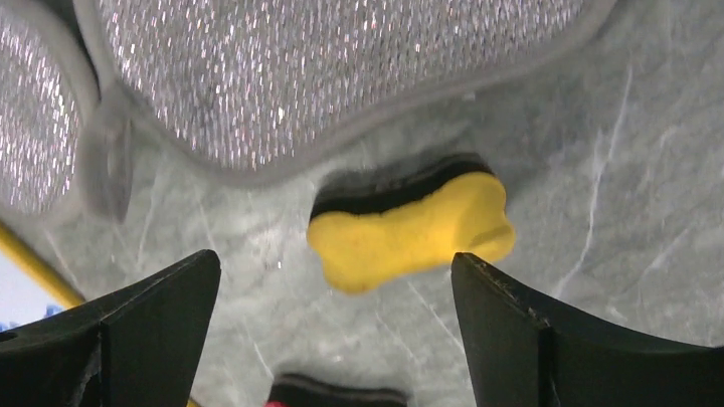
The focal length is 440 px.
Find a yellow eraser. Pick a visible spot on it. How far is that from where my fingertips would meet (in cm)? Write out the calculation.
Where the fingertips would meet: at (336, 262), depth ≈ 14.9 cm
Yellow eraser: at (390, 229), depth ≈ 15.7 cm
Forward = object depth - fingertip depth = 15.7 - 14.9 = 0.8 cm
Right of the fingertips ≈ 1.9 cm
Down from the fingertips ≈ -1.1 cm
Distance = √(forward² + right² + down²) = √(0.8² + 1.9² + (-1.1)²) = 2.3 cm
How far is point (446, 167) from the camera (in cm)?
16.2
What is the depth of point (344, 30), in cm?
12.7
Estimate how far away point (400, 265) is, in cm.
16.4
